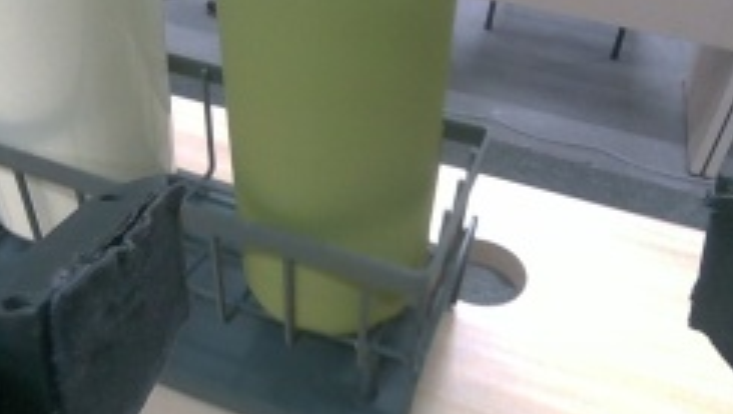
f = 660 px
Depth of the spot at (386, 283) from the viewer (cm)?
I'd say 19.4 cm.
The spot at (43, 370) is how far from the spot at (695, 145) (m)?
About 1.746 m, straight-line.
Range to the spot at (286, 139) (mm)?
186 mm.
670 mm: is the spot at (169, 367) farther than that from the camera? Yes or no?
no
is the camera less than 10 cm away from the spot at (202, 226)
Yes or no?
no
